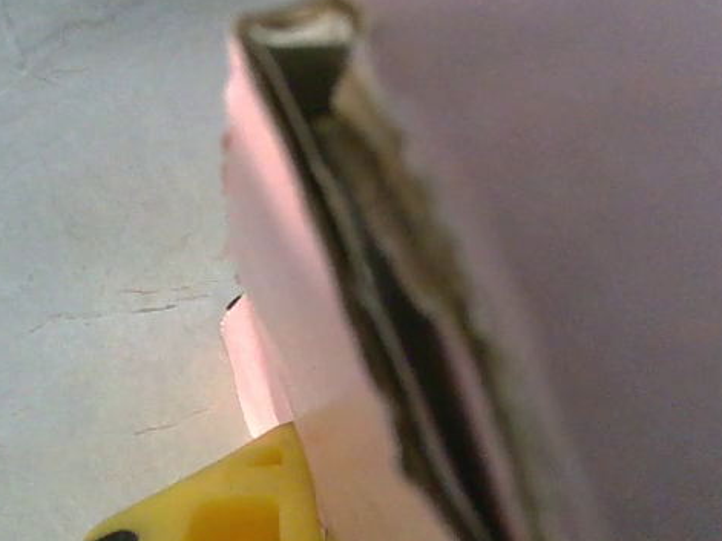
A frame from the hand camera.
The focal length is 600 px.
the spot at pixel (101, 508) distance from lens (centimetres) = 12.6
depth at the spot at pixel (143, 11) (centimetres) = 15.8
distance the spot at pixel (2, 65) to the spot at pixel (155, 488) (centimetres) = 10.9
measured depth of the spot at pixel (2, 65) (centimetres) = 14.2
